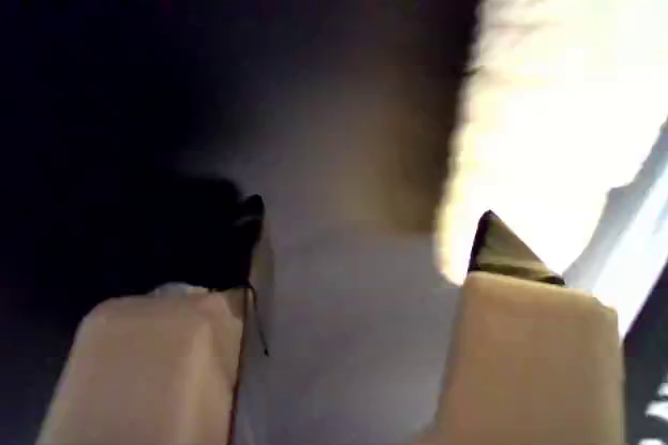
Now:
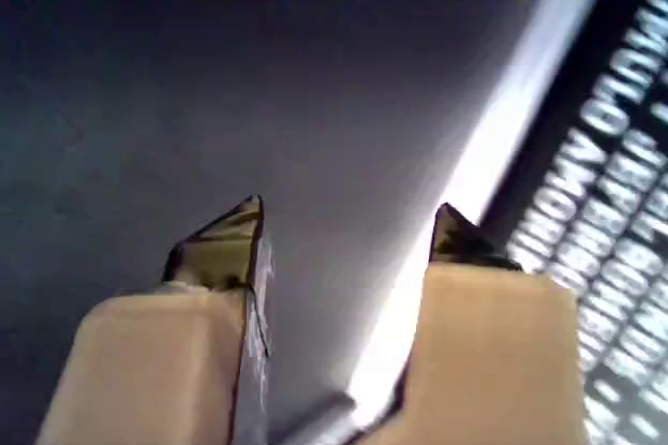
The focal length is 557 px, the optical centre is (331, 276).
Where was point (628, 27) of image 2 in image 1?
out of view
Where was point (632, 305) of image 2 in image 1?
out of view
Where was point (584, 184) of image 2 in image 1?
out of view
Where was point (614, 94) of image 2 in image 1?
out of view
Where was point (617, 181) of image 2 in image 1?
out of view
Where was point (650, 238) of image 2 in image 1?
out of view
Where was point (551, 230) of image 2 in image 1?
out of view
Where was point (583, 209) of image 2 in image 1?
out of view
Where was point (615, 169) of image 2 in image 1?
out of view
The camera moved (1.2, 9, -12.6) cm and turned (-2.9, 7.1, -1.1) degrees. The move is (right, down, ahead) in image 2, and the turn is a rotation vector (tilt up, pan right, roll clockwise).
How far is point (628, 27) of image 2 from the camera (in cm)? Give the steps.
Match in image 1: out of view, so can't triangulate
Estimated depth ≈ 46.0 cm
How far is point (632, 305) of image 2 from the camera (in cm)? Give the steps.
Match in image 1: out of view, so can't triangulate
Estimated depth ≈ 49.6 cm
